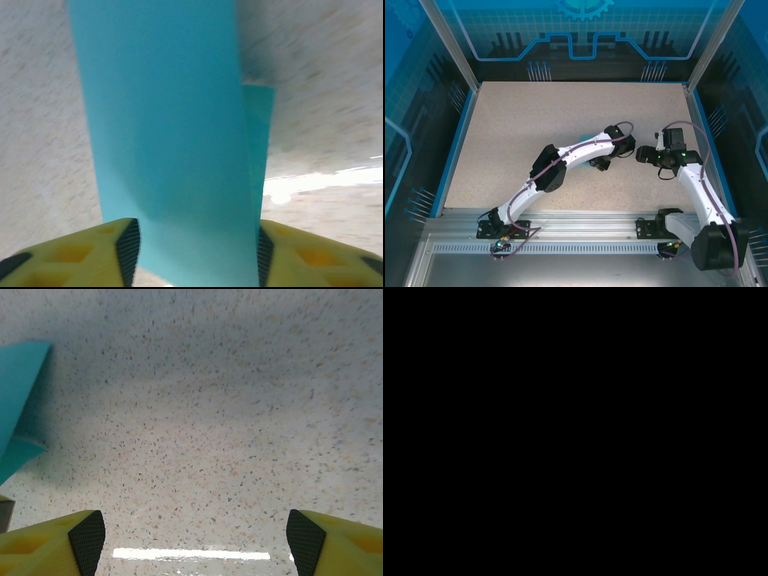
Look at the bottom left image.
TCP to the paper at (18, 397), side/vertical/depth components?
left by 18.0 centimeters, up by 0.2 centimeters and forward by 16.1 centimeters

